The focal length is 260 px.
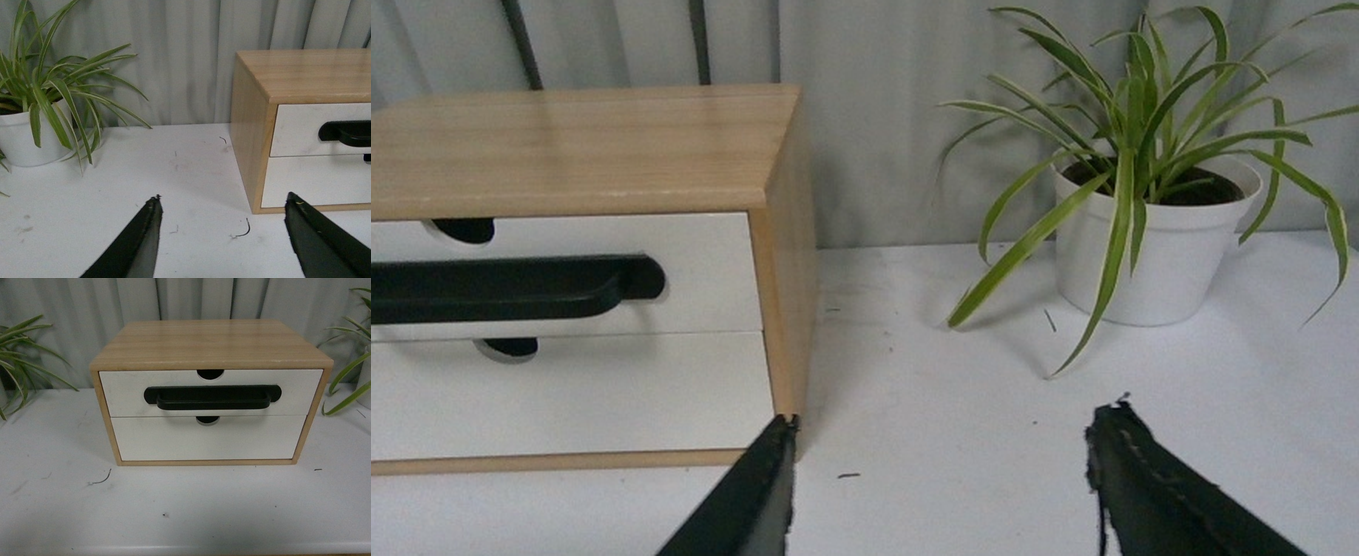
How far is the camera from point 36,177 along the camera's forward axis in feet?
1.725

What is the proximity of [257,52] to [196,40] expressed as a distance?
0.471 feet

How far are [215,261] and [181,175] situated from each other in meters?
0.197

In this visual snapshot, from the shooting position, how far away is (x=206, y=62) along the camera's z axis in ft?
2.018

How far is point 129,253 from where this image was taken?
0.070 meters

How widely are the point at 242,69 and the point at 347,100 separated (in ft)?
0.664

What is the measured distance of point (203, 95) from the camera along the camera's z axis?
66.3cm

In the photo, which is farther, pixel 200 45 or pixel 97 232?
pixel 200 45

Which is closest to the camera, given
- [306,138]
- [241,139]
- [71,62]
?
[306,138]

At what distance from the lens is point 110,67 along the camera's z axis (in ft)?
1.981

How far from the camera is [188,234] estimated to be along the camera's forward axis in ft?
1.304

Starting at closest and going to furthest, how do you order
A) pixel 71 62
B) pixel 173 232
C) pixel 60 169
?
pixel 173 232 → pixel 60 169 → pixel 71 62

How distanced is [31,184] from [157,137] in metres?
0.285

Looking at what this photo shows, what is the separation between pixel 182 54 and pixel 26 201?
0.436m

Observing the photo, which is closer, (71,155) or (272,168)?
(272,168)

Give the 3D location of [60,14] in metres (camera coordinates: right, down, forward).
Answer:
(-0.257, -0.259, 0.537)

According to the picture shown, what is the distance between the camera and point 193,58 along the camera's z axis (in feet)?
1.990

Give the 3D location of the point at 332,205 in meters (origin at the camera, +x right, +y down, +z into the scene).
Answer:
(0.240, 0.109, 0.412)

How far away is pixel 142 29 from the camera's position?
1.889 ft

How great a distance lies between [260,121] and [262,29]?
315 mm

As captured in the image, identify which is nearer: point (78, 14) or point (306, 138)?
point (306, 138)

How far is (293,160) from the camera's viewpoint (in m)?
0.359

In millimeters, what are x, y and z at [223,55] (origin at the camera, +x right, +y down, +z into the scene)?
(88, -192, 590)
